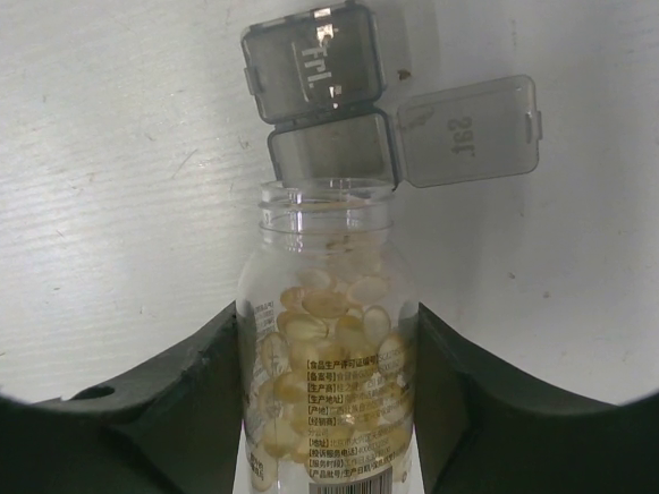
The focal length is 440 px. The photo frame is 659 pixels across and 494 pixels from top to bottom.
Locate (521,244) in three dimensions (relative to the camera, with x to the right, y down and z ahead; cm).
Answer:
(7.3, -0.1, 16.6)

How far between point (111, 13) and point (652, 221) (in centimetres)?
20.4

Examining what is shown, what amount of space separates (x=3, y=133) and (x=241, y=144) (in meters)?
0.091

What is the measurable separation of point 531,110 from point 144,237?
0.146 metres

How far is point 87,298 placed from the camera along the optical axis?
19.1 centimetres

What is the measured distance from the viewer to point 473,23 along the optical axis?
0.141 m

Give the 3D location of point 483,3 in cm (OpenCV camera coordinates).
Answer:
(4.9, -7.7, 13.9)

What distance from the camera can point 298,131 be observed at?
136 millimetres

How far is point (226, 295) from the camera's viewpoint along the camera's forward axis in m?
0.185

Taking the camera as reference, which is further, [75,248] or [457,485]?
[75,248]

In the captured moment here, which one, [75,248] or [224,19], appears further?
[75,248]

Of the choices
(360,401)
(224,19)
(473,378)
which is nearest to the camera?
(473,378)

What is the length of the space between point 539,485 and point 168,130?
15.5cm

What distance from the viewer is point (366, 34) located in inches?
4.93

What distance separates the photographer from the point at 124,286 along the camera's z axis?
187 millimetres

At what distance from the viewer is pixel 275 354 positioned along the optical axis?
0.357 feet

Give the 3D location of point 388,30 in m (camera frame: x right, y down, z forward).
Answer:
(0.019, -0.071, 0.144)

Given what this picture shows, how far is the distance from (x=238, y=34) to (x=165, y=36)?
26mm

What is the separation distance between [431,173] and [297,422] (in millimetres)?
82

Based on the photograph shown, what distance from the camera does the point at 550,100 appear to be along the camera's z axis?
0.483 ft

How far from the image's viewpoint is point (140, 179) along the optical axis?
170 mm

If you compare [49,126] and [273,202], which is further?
[49,126]

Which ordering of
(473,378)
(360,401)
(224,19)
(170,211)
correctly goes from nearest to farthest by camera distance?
(473,378), (360,401), (224,19), (170,211)
